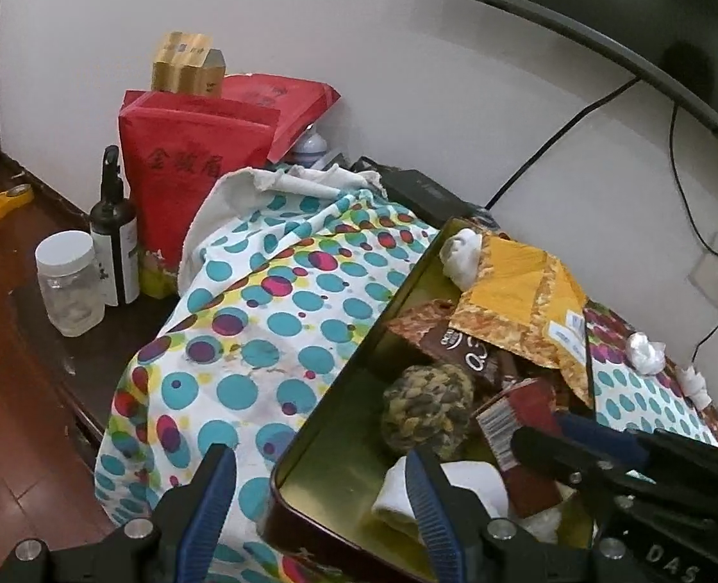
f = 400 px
I'd like the distance from the camera to the spot at (588,542). Use a full sentence.
Answer:
From the look of it, the spot at (588,542) is 5.5 inches from the camera.
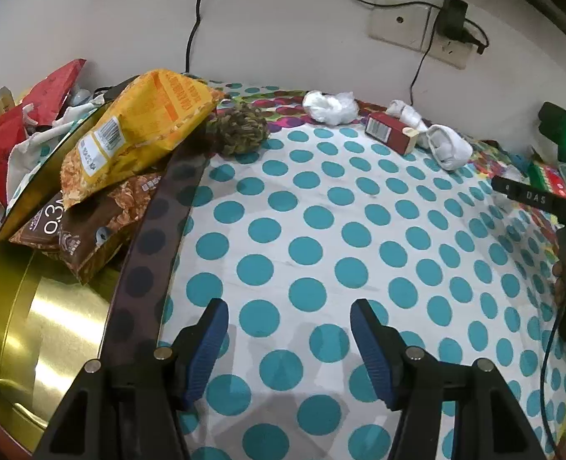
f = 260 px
I'd like the distance from the camera to the spot at (231,132). Use a full sentence.
Answer:
From the look of it, the spot at (231,132) is 8.4 inches from the camera.
